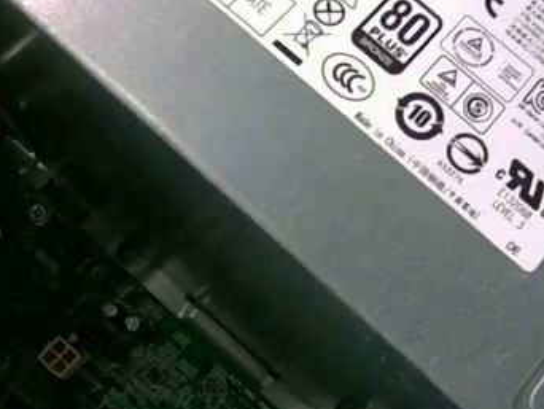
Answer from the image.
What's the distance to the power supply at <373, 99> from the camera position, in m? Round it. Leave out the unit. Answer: 0.09
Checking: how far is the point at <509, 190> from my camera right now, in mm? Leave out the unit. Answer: 87
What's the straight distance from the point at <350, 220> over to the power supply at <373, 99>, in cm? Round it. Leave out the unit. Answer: 2
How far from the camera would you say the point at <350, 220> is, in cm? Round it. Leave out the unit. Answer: 8
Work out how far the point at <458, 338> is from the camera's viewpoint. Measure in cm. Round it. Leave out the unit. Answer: 8
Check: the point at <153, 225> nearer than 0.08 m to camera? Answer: no
